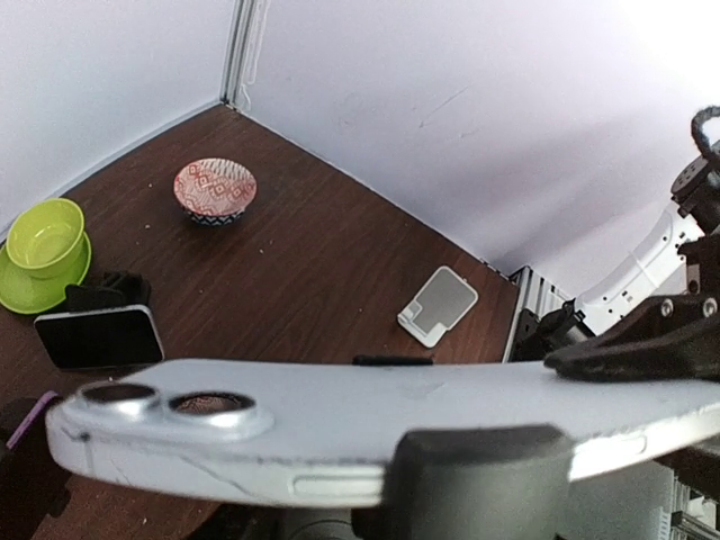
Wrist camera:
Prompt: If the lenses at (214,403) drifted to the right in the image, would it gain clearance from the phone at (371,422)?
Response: no

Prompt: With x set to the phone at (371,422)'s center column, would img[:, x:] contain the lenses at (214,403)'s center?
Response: no

